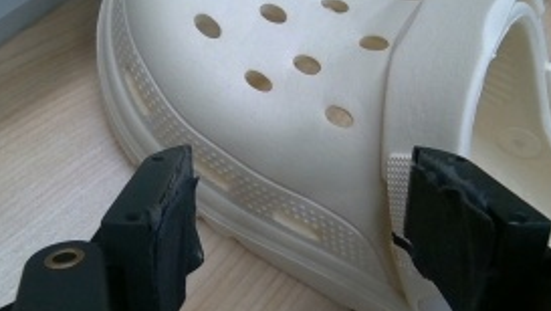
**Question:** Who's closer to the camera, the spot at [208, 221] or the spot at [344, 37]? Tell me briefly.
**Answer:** Should be the spot at [344, 37].

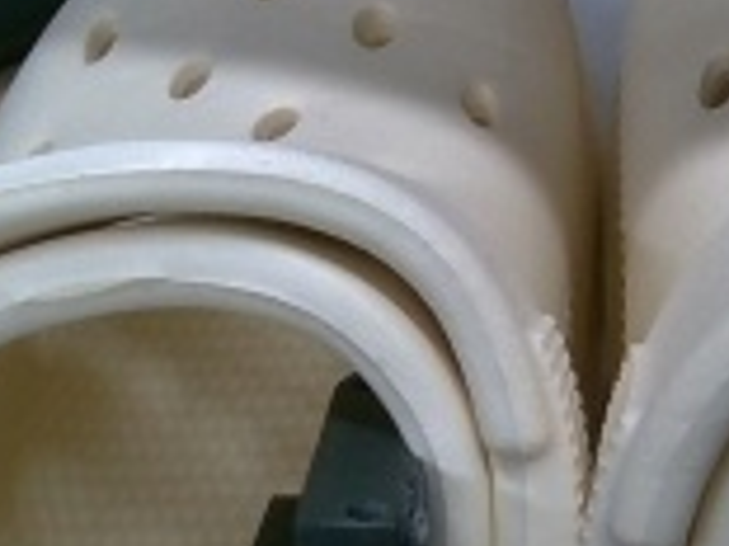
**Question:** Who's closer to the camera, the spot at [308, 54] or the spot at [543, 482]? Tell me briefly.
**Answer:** Should be the spot at [543, 482].

